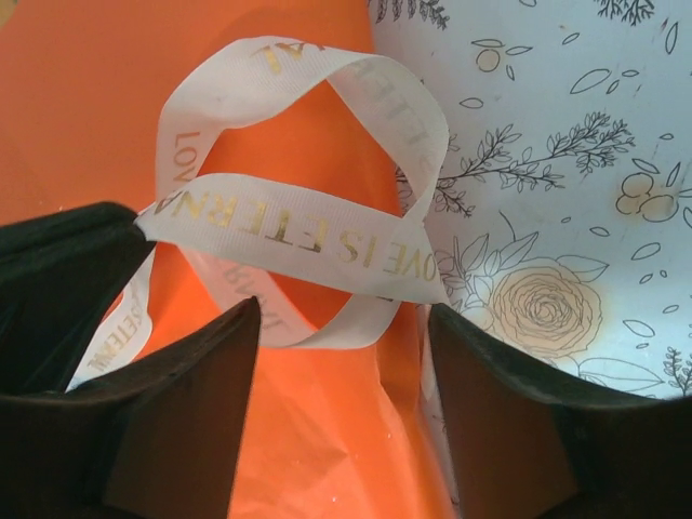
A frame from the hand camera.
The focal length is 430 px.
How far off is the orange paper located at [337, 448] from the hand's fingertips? The orange paper located at [337, 448] sits 7.2 cm from the gripper's fingertips.
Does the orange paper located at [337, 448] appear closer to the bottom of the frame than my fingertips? Yes.
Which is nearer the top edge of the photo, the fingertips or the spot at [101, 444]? The fingertips are closer to the top edge than the spot at [101, 444].
